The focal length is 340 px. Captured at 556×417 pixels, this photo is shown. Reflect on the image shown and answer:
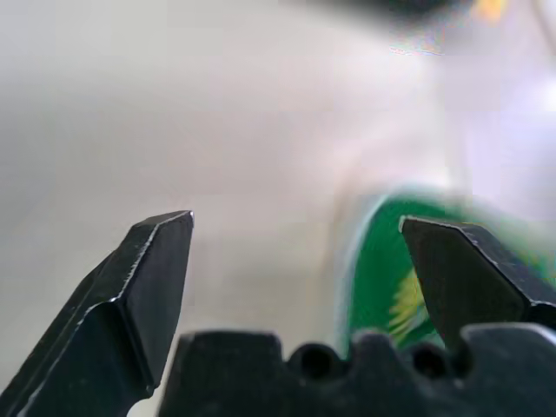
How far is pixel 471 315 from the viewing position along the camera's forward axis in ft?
0.230

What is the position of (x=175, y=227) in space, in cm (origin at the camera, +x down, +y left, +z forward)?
(0.5, 2.4, 8.5)

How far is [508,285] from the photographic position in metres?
0.062

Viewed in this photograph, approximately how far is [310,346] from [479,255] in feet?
0.131

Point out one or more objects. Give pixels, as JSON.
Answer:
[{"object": "shoe", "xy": [386, 279]}]

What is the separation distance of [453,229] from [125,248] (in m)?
0.073

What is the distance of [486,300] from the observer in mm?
67

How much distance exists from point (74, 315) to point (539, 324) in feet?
0.263

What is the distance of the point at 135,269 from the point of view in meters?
0.066

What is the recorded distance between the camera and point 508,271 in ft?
0.212

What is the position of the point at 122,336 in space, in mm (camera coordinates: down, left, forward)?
(24, 27, 62)

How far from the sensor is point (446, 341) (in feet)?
0.255

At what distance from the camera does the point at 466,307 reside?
0.235 ft

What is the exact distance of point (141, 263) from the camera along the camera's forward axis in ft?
0.221
